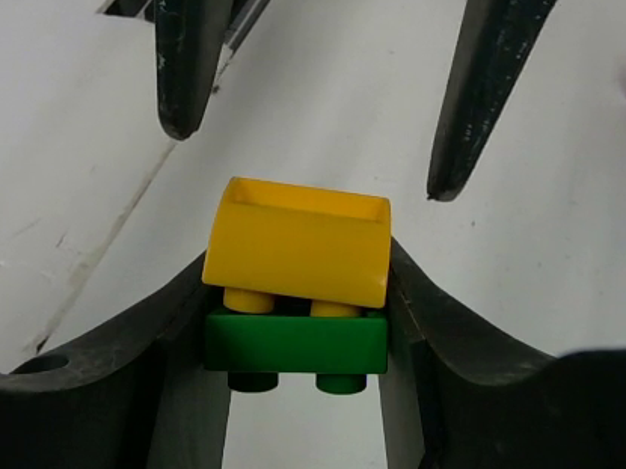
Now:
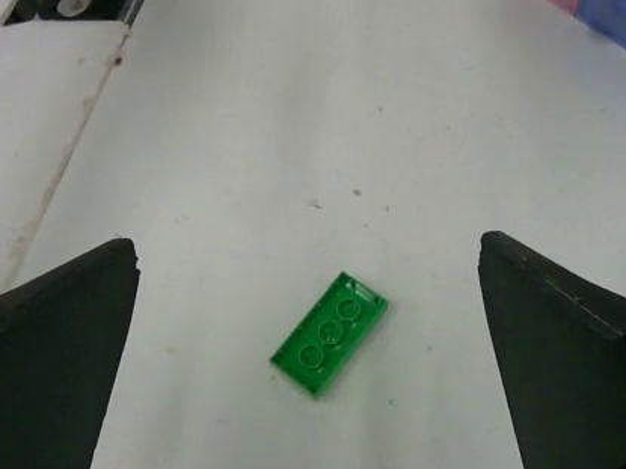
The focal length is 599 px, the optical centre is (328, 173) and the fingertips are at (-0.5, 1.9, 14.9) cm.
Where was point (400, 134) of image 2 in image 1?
[488, 259]
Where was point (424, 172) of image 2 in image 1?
[505, 309]
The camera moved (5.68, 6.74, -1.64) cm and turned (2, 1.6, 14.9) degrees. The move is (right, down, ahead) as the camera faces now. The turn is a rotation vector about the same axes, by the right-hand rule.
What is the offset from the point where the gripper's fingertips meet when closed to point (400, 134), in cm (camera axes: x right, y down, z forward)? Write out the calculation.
Same point in image 1: (488, 259)
Lens distortion: small
With the camera's turn undone = (488, 259) rotated by (-2, -1.6, -14.9) degrees = (490, 238)
Parallax in y = 238 - 134 = 104 px
Pixels from centre = 238 - 173 = 65 px
Depth = (focal length * move down - pixels from centre * move ahead) / parallax = (599 * 6.74 - 65 * (-1.64)) / 104 = (4037.26 - (-106.6)) / 104 = 4143.86 / 104 = 39.8 cm
Right of the camera = (x - centre x) * depth / focal length = (400 - 328) * 39.8 / 599 = 4.8 cm
Down from the camera = (y - centre y) * depth / focal length = (134 - 173) * 39.8 / 599 = -2.6 cm
Offset = (right, down, depth) - fingertips = (4.8, -2.6, 39.8) - (-0.5, 1.9, 14.9) = (5.3, -4.5, 24.9) cm
If I closed now, would that point be between the fingertips? no
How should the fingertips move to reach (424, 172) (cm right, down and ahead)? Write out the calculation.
Same point in image 1: (505, 309)
Lens distortion: small
With the camera's turn undone = (505, 309) rotated by (-2, -1.6, -14.9) degrees = (520, 282)
Parallax in y = 282 - 172 = 110 px
Pixels from centre = 282 - 173 = 109 px
Depth = (focal length * move down - pixels from centre * move ahead) / parallax = (599 * 6.74 - 109 * (-1.64)) / 110 = (4037.26 - (-178.76)) / 110 = 4216.02 / 110 = 38.3 cm
Right of the camera = (x - centre x) * depth / focal length = (424 - 328) * 38.3 / 599 = 6.1 cm
Down from the camera = (y - centre y) * depth / focal length = (172 - 173) * 38.3 / 599 = -0.1 cm
Offset = (right, down, depth) - fingertips = (6.1, -0.1, 38.3) - (-0.5, 1.9, 14.9) = (6.6, -2.0, 23.4) cm
If I closed now, would that point be between the fingertips? no
